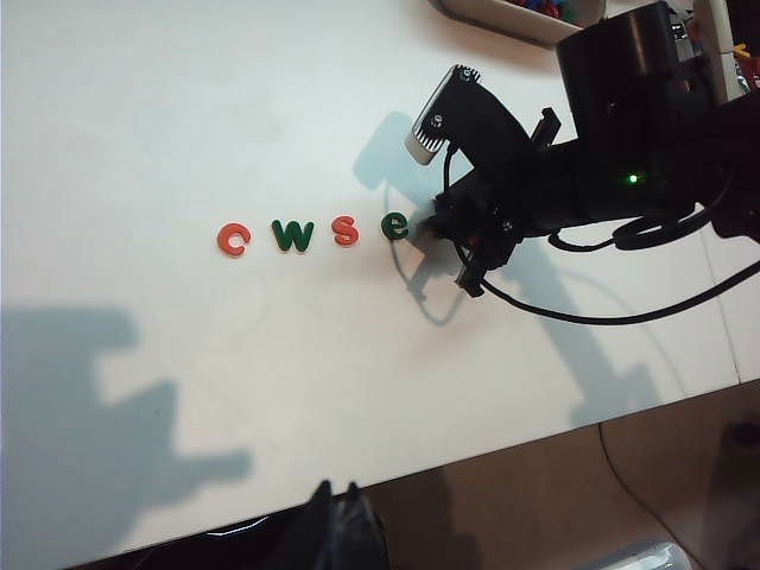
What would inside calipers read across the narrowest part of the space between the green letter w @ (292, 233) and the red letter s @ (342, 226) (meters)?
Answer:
0.015
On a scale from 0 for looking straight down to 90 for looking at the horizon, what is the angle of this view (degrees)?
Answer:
24
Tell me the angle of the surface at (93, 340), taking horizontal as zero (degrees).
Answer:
0
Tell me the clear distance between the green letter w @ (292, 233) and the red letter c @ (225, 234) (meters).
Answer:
0.017
